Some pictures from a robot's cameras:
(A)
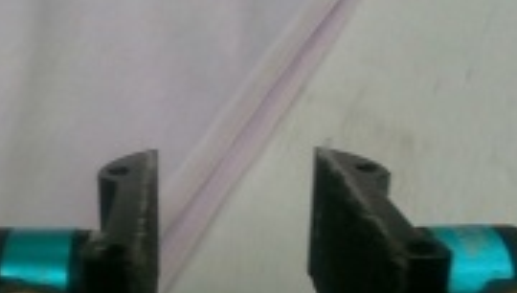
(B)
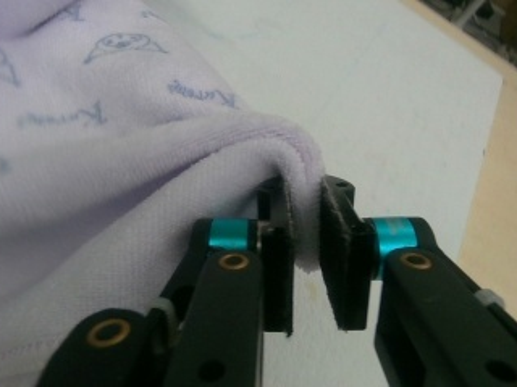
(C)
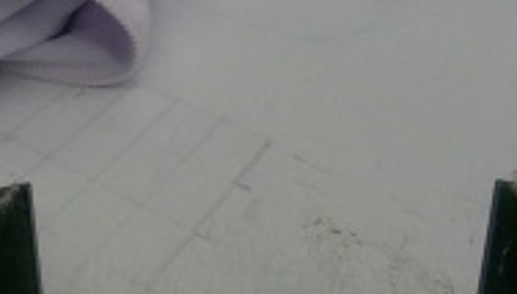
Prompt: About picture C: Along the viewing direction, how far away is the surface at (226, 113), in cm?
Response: Approximately 21.7 centimeters.

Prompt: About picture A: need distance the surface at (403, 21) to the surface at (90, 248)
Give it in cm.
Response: Approximately 14.1 centimeters.

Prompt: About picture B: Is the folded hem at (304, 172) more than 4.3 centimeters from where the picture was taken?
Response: Yes.

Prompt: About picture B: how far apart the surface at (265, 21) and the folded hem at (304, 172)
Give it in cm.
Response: Approximately 21.3 centimeters.

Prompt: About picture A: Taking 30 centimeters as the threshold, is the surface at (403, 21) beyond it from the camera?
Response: No.

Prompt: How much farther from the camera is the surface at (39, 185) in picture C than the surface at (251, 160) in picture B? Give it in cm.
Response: 8.9 centimeters.

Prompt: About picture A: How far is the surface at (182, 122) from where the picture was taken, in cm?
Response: Approximately 16.5 centimeters.

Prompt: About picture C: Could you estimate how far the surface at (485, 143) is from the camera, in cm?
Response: Approximately 21.4 centimeters.

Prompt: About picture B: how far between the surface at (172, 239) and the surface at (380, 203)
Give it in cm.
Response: Approximately 15.4 centimeters.

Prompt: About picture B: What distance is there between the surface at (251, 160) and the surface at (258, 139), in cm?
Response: Approximately 0.6 centimeters.

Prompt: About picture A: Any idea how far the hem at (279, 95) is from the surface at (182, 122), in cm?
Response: Approximately 2.7 centimeters.

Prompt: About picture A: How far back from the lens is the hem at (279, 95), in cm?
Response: Approximately 17.1 centimeters.

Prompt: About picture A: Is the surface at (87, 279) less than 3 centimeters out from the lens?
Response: No.

